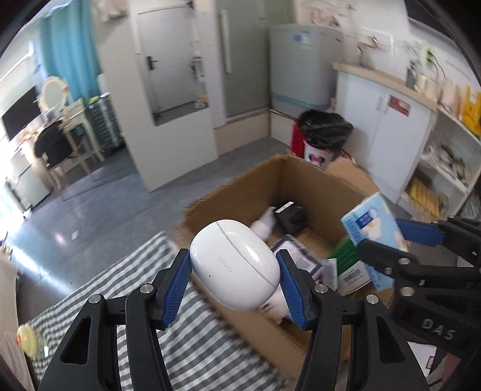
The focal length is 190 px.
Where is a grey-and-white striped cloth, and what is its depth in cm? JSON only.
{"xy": [192, 346], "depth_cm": 20.3}
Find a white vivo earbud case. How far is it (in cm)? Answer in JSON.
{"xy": [234, 264], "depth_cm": 9.4}
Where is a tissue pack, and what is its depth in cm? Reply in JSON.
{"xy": [372, 223], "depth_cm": 11.4}
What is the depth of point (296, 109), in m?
1.204
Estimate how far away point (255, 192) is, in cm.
33.5
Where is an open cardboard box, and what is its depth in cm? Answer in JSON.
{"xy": [264, 183], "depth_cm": 33.9}
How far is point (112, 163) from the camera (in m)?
1.642
